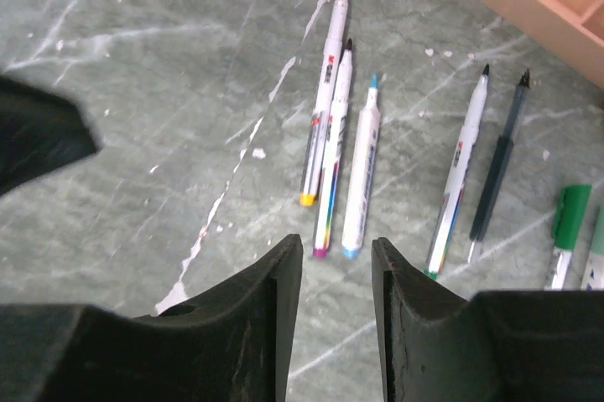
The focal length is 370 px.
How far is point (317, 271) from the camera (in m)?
0.250
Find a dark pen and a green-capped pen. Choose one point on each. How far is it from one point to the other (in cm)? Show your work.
Dark pen: pixel (503, 146), depth ~ 21.3 cm
Green-capped pen: pixel (575, 193), depth ~ 21.4 cm
Offset in the image plane ~ 5.1 cm
Depth offset = 21.4 - 21.3 = 0.1 cm
Straight-line distance = sqrt(offset in the image plane**2 + depth offset**2) = sqrt(5.1**2 + 0.1**2) = 5.1 cm
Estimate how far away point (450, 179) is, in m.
0.222
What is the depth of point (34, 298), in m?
0.277
